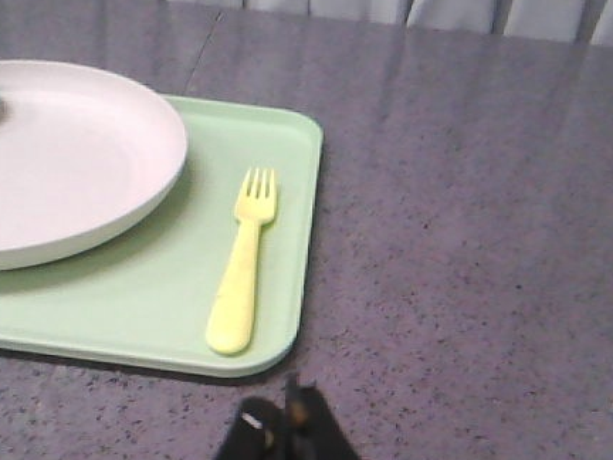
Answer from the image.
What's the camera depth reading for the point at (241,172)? About 475 mm.
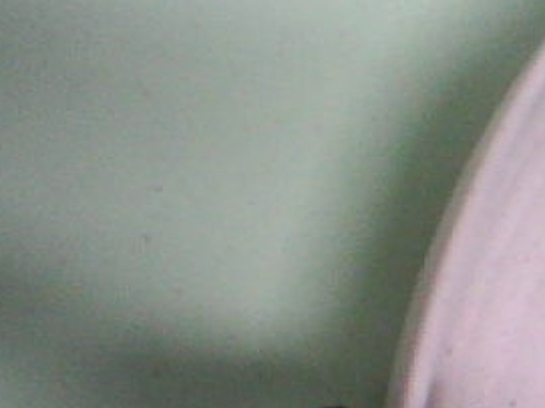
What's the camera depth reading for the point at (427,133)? About 150 mm.
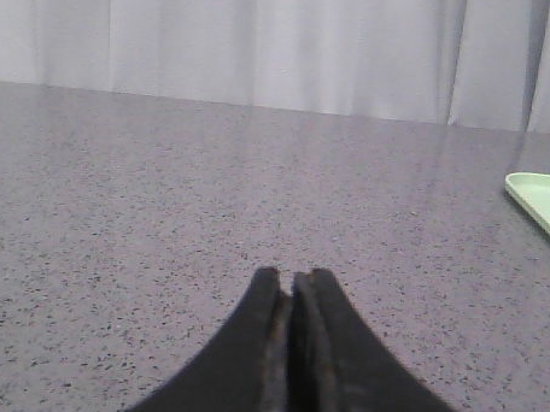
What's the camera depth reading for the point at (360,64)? About 745 mm.
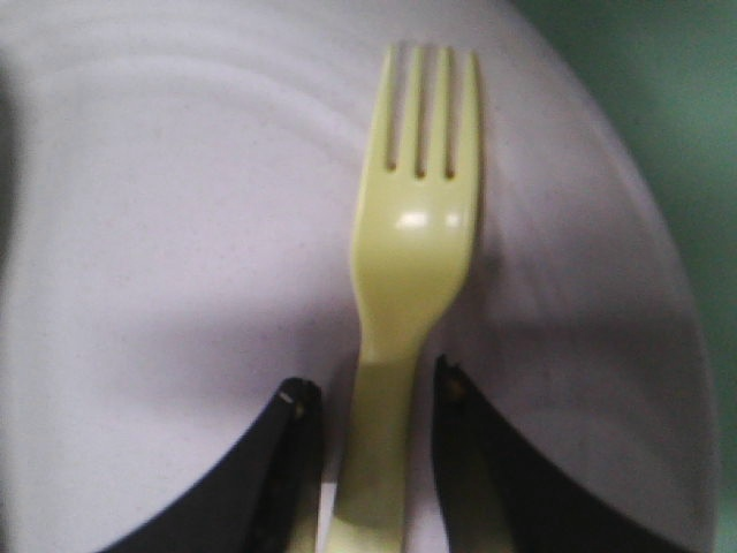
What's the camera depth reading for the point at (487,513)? About 72 mm.
